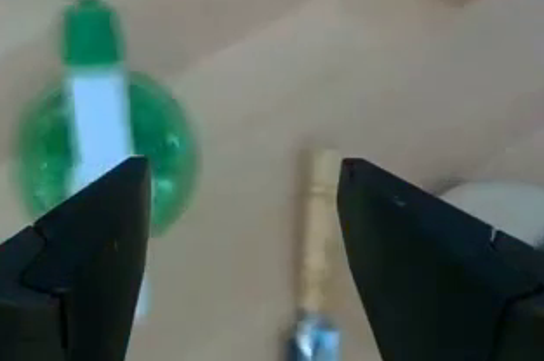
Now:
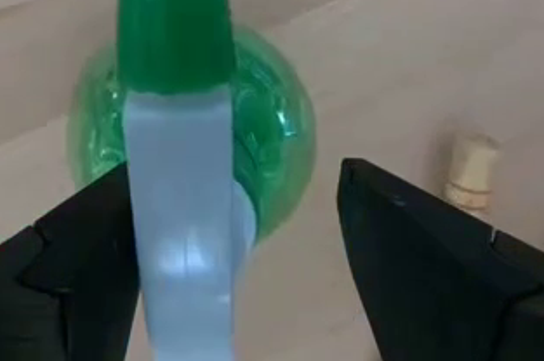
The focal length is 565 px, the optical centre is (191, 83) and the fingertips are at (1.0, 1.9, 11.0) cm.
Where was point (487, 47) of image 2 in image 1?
[324, 81]
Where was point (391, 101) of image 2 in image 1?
[259, 126]
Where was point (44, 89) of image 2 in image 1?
out of view
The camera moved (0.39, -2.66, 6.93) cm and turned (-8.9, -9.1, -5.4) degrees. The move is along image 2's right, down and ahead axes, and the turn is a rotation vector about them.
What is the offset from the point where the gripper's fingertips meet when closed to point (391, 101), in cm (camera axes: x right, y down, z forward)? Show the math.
In image 1: (259, 126)
Lens distortion: small
With the camera's turn undone = (259, 126) rotated by (8.9, 9.1, 5.4) degrees = (352, 49)
Disparity in y = 49 - 101 = -52 px
Pixels from centre = 49 - 83 = -34 px
Depth = (focal length * move down - pixels from centre * move ahead) / disparity = (565 * (-2.66) - (-34) * 6.93) / (-52) = (-1502.9 - (-235.62)) / (-52) = -1267.28 / (-52) = 24.4 cm
Right of the camera = (x - centre x) * depth / focal length = (391 - 191) * 24.4 / 565 = 8.6 cm
Down from the camera = (y - centre y) * depth / focal length = (101 - 83) * 24.4 / 565 = 0.8 cm
From the fingertips = (right, down, depth) - fingertips = (8.6, 0.8, 24.4) - (1.0, 1.9, 11.0) = (7.6, -1.1, 13.4) cm
Between the fingers? no
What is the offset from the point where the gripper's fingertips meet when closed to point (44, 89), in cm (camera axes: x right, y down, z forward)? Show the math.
In image 1: out of view, so can't triangulate
Depth ≈ 23.3 cm
Right of the camera = (x - centre x) * depth / focal length = (44 - 191) * 23.3 / 565 = -6.1 cm
Down from the camera = (y - centre y) * depth / focal length = (89 - 83) * 23.3 / 565 = 0.2 cm
From the fingertips = (right, down, depth) - fingertips = (-6.1, 0.2, 23.3) - (1.0, 1.9, 11.0) = (-7.1, -1.7, 12.3) cm
Between the fingers? no
